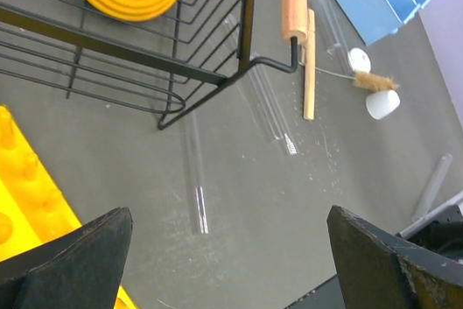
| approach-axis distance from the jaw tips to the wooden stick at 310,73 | 35.0 centimeters. |
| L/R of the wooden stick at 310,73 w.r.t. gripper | Right. |
